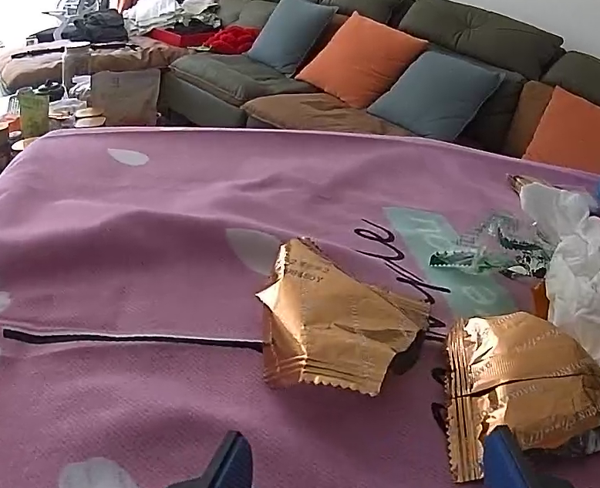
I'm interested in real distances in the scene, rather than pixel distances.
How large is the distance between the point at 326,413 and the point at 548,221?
16.2 cm

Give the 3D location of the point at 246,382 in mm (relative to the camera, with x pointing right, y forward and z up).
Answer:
(-20, 162, -48)

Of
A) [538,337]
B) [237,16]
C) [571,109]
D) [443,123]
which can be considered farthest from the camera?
[237,16]

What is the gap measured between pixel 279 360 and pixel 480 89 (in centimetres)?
147.3

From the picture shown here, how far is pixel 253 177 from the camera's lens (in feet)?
0.989

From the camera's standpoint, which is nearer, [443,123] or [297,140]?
[297,140]

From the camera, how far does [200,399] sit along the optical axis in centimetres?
15.2

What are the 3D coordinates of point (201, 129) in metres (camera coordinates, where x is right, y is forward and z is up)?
(-0.079, 0.366, 0.092)

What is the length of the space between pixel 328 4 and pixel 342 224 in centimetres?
208.3

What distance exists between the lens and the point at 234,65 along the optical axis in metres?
1.921

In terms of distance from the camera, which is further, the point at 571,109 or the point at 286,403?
the point at 571,109

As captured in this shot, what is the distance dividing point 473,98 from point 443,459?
1.471m

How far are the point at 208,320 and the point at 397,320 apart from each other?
0.075 meters

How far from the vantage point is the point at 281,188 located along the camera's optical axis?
0.289 metres

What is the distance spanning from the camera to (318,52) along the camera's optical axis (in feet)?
6.402

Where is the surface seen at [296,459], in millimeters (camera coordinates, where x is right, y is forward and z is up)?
(-2, 137, -66)

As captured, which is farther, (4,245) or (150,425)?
(4,245)

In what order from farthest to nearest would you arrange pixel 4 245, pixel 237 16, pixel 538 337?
pixel 237 16 → pixel 4 245 → pixel 538 337

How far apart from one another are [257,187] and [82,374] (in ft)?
0.540

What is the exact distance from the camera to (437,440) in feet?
0.492

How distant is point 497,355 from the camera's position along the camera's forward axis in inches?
6.24

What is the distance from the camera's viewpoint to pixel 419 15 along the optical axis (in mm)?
1731

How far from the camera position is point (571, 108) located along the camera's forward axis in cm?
122.2
